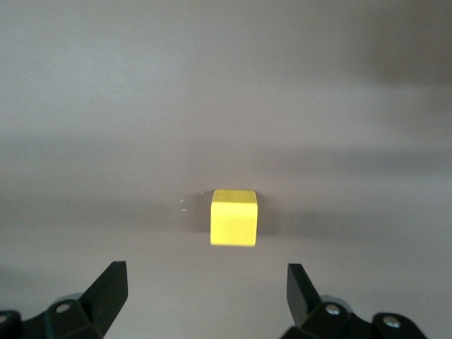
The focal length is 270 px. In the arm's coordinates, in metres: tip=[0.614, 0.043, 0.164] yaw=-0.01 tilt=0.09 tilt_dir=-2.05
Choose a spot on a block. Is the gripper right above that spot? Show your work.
Block: at (234, 218)
Going straight down, the gripper lands at: (220, 204)
Gap right in the picture: about 0.014 m
Gap up in the picture: about -0.014 m
Picture right, in the arm's axes = (cos(yaw), sin(yaw)) = (cos(-0.01), sin(-0.01)) = (1.000, -0.010)
Picture up, in the arm's axes = (-sin(yaw), cos(yaw)) = (0.010, 1.000)
Move = gap right * picture right + gap up * picture up = 0.014 * (1.000, -0.010) + (-0.014) * (0.010, 1.000) = (0.014, -0.014) m
Goal = tip + move = (0.614, 0.043) + (0.014, -0.014) = (0.628, 0.029) m
Distance to move = sqrt(0.014^2 + (-0.014)^2) = 0.01980 m
Lined up (within 0.02 m)? 0.01980 < 0.02, so yes
